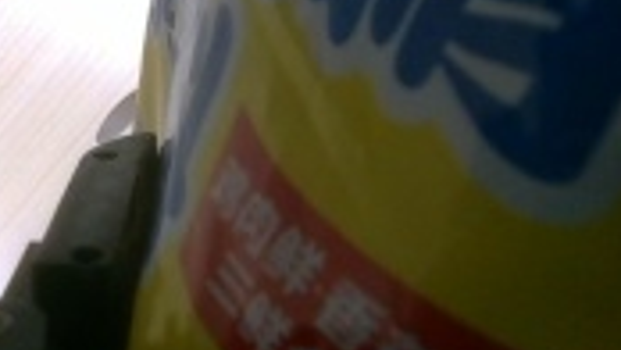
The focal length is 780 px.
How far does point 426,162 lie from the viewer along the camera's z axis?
0.177 feet

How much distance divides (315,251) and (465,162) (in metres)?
0.01

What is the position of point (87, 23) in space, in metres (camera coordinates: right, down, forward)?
(-0.094, -0.064, 0.315)

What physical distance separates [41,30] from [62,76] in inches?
1.60

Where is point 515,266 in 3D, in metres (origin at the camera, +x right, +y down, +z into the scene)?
(0.013, 0.006, 0.052)

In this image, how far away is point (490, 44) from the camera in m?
0.05

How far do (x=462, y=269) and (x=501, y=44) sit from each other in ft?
0.05

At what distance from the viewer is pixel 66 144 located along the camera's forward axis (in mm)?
376

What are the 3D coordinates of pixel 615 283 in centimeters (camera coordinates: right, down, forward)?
(1.9, 0.7, 5.1)

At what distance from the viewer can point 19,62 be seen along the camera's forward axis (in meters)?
0.29

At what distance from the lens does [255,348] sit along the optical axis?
0.07 m

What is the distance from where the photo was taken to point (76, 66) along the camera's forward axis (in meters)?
0.33

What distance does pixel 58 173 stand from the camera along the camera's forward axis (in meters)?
0.39

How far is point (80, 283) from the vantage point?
0.285 ft

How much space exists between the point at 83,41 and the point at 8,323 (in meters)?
0.27

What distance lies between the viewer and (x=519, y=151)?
50mm
